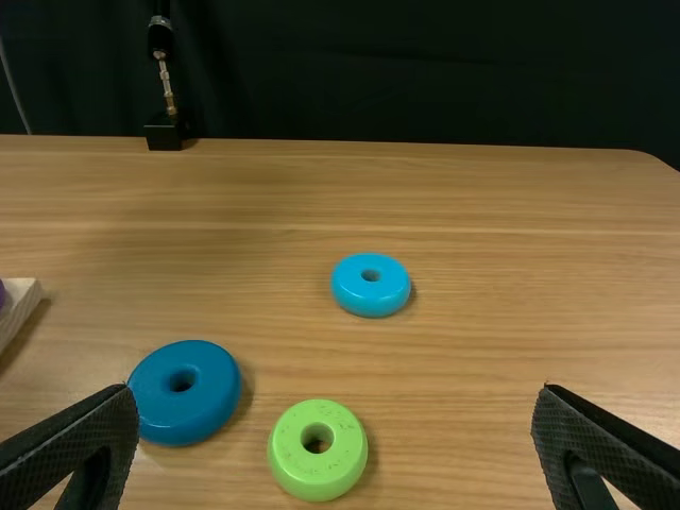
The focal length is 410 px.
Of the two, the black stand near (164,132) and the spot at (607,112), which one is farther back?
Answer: Between the black stand near (164,132) and the spot at (607,112), the object deeper in the scene is the spot at (607,112).
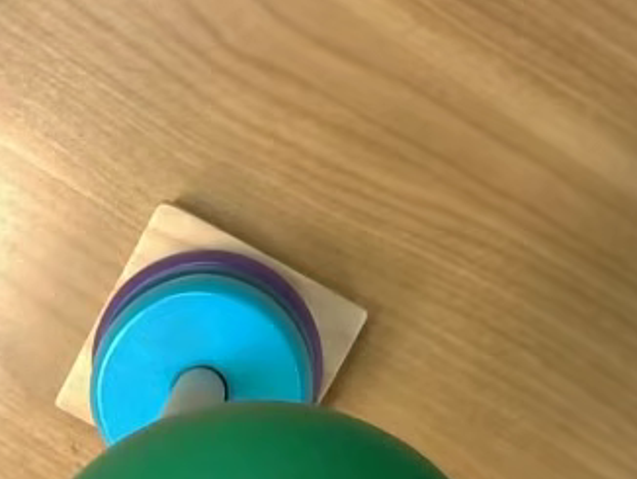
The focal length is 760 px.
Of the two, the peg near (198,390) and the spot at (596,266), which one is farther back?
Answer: Between the peg near (198,390) and the spot at (596,266), the object deeper in the scene is the spot at (596,266).
